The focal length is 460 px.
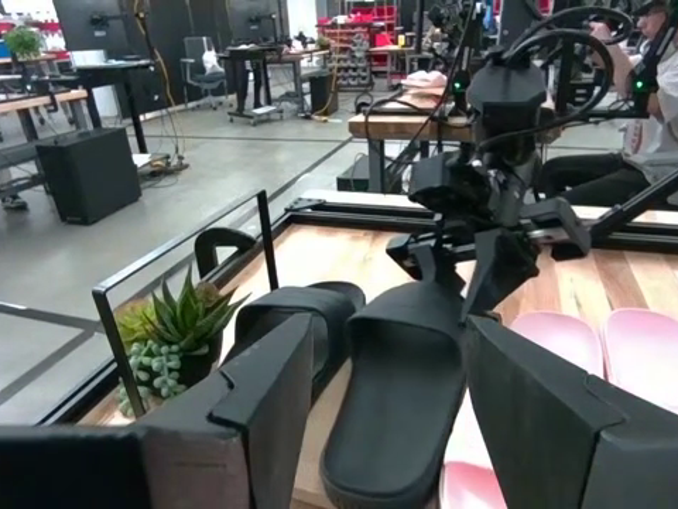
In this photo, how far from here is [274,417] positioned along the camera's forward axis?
70mm

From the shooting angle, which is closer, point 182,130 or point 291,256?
point 291,256

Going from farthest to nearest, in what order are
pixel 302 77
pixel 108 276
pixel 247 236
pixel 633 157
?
pixel 302 77
pixel 108 276
pixel 633 157
pixel 247 236

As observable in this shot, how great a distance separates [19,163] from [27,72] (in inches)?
29.45

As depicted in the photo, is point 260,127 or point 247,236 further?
point 260,127

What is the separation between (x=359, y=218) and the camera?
0.82 metres

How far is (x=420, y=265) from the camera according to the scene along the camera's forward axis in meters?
0.45

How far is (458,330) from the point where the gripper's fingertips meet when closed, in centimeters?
26.8

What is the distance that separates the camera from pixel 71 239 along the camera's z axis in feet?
10.60

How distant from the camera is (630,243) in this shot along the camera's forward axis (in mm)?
676

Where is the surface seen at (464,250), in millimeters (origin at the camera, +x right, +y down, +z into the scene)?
(119, -3, 431)

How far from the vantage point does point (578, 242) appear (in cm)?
35.6

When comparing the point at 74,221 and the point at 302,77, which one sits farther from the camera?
the point at 302,77

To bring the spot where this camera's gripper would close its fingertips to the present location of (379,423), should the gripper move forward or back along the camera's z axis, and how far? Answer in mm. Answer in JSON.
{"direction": "forward", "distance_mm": 205}

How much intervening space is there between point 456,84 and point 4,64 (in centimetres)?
357.5

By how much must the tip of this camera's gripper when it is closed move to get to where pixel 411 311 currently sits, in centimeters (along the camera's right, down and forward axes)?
(4.7, 2.7, 26.8)

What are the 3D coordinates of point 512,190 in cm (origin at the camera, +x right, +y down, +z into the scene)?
(14.8, -5.5, 38.4)

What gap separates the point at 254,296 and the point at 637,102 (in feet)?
5.72

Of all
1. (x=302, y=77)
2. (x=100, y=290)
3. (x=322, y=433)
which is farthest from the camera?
(x=302, y=77)

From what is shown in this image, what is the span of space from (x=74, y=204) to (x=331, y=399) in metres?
3.62

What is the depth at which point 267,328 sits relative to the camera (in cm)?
39.8

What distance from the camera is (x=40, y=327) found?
226.9 centimetres

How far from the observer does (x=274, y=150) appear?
16.508 feet

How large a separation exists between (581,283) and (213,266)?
53.4cm

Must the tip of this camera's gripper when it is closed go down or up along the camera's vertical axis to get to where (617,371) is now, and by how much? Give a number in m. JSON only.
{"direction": "down", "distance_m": 0.069}

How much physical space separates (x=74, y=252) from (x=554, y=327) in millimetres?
3275

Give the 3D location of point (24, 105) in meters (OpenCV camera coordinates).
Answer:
(-2.168, -1.030, 3.215)
